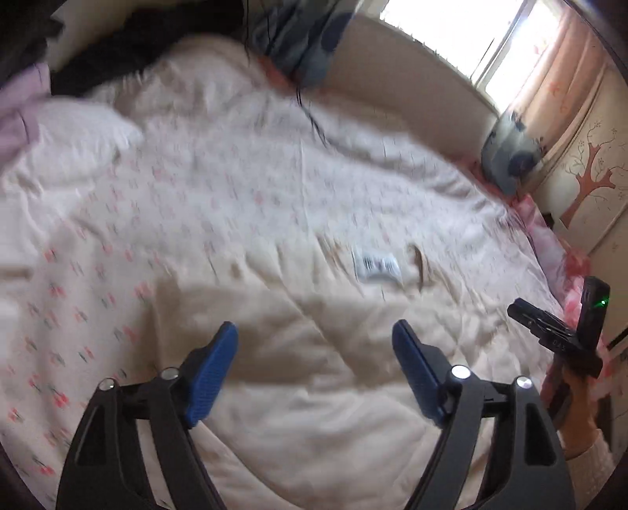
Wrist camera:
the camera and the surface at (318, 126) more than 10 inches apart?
Yes.

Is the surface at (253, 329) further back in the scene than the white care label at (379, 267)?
No.

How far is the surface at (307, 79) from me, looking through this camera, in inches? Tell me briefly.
25.7 inches.

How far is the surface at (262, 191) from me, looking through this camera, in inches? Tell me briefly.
Somewhere near 13.4 inches.

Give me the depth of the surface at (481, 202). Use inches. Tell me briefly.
Depth: 29.4 inches.

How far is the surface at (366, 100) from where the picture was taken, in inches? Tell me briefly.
Depth: 31.1 inches.

